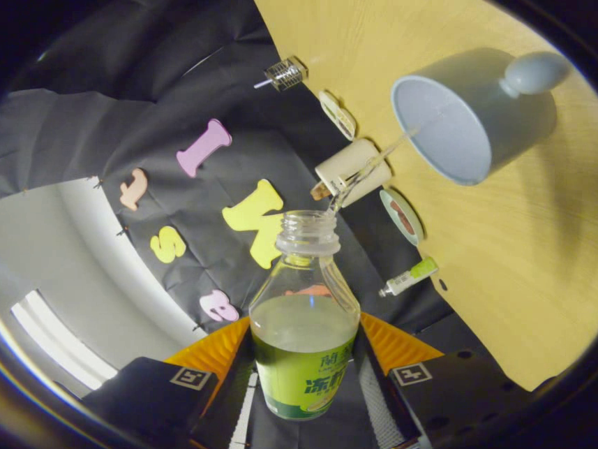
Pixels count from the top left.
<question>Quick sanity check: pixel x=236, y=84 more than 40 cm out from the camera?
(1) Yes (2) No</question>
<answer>1</answer>
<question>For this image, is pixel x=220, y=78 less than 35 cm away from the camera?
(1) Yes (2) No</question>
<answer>2</answer>
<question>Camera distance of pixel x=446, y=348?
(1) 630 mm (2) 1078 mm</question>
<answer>1</answer>
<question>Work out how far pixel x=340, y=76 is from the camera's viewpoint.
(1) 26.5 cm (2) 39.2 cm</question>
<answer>2</answer>
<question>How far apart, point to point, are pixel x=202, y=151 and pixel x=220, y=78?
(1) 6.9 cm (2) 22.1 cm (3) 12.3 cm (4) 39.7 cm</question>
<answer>4</answer>
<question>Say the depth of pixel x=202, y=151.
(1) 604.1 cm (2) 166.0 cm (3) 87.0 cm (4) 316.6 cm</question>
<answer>3</answer>
